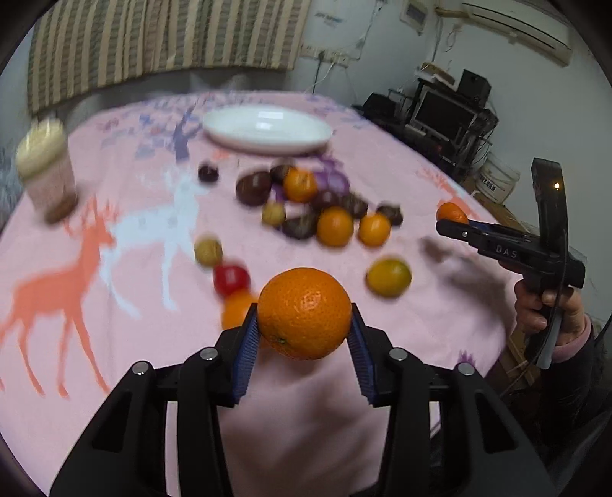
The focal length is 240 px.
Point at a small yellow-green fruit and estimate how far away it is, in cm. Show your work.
Pixel: (209, 252)
Opposite edges: (208, 236), (208, 267)
Span in pixels = 267 − 236 = 31 px
Real span ≈ 2.5 cm
Distance = focal length × real span ÷ span in pixels = 240 × 2.5 ÷ 31 = 19.4 cm
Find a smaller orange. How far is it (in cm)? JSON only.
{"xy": [375, 226], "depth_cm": 23.5}
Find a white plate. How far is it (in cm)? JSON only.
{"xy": [268, 130], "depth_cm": 43.2}
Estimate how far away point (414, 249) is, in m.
0.26
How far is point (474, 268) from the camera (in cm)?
25.8
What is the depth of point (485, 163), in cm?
101.5
